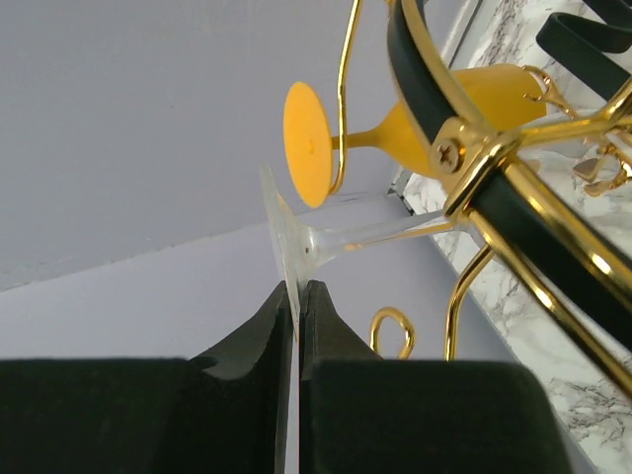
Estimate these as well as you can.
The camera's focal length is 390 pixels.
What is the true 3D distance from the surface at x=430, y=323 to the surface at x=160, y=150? 394 millimeters
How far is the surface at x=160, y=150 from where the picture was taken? 408 millimeters
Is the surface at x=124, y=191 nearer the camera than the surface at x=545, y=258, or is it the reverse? The surface at x=545, y=258
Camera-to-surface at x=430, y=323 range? 520 millimeters
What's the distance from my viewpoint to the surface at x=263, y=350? 82 millimeters
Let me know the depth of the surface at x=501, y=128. 250 millimeters
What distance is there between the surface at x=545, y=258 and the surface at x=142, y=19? 348 millimeters
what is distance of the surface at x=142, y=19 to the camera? 306 millimeters
